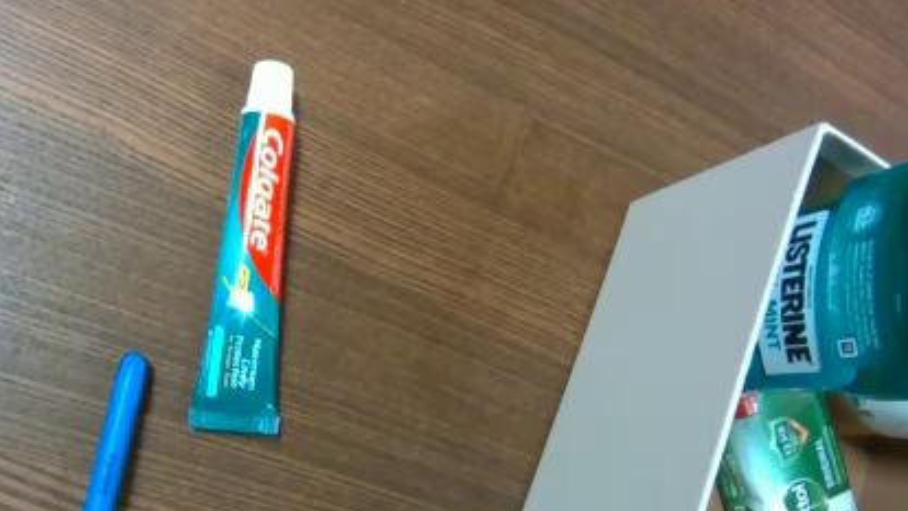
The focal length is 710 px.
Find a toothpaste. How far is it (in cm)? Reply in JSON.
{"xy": [240, 380], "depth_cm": 26.9}
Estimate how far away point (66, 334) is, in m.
0.264
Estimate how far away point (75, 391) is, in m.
0.263
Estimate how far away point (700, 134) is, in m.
0.356
